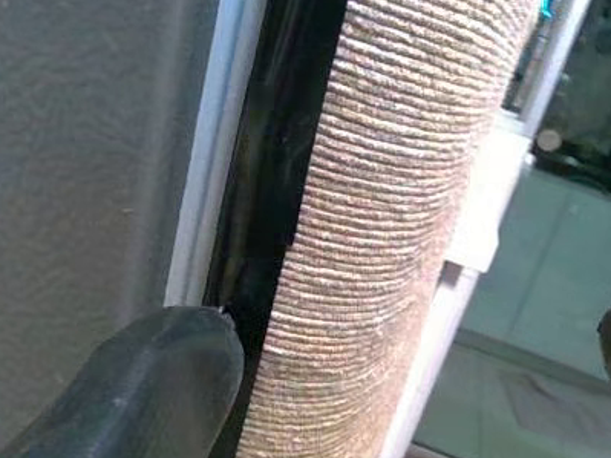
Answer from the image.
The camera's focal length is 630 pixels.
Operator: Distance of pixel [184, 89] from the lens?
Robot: Roughly 11.4 centimetres from the viewpoint.
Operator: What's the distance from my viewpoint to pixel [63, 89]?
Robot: Roughly 11.8 centimetres.
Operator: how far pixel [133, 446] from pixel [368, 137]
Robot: roughly 6.4 centimetres
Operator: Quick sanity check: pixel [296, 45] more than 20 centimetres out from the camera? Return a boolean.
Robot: False
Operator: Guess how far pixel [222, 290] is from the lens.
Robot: 11.3 centimetres, roughly.
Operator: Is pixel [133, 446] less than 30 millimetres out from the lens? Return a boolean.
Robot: False
